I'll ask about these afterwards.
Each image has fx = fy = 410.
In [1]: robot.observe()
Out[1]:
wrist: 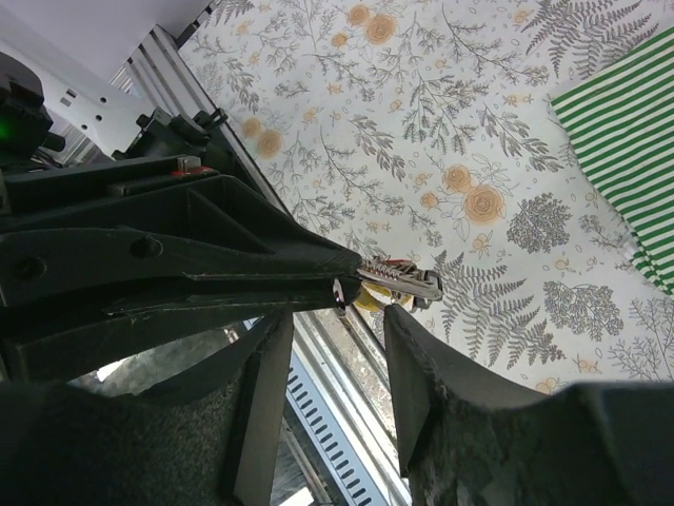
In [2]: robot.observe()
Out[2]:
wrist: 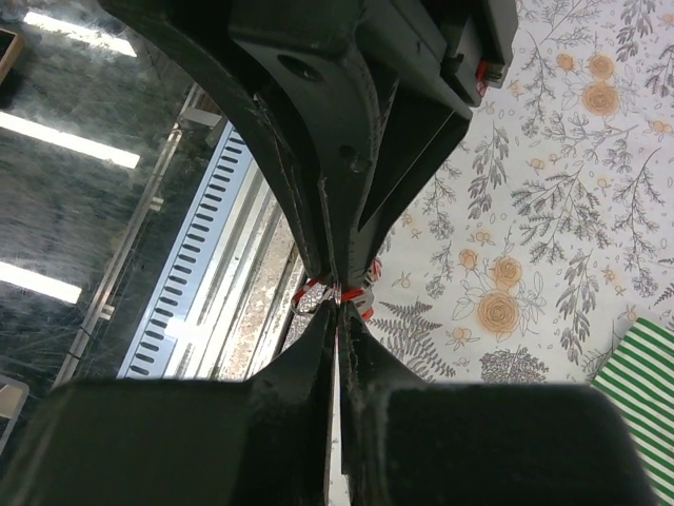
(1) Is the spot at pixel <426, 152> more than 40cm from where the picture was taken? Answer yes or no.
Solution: no
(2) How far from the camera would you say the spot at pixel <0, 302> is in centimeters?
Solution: 38.8
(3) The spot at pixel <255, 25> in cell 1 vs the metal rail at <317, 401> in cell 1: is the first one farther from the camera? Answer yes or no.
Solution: yes
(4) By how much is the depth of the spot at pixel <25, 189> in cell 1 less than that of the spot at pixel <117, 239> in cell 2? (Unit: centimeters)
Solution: 26.3
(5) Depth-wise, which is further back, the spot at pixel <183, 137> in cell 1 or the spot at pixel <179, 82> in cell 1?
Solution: spot at pixel <179, 82> in cell 1
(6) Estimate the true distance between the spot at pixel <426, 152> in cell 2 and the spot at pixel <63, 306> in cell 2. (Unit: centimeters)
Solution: 38.9
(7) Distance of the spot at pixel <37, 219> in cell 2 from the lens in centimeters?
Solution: 40.6
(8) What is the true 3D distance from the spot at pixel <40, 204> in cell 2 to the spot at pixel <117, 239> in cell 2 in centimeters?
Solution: 9.1
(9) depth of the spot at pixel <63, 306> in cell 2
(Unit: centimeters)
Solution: 38.8
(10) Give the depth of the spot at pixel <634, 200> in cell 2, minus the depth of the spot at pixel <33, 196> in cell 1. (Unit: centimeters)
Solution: 27.0
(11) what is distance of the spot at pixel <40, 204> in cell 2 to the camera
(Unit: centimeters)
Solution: 41.0
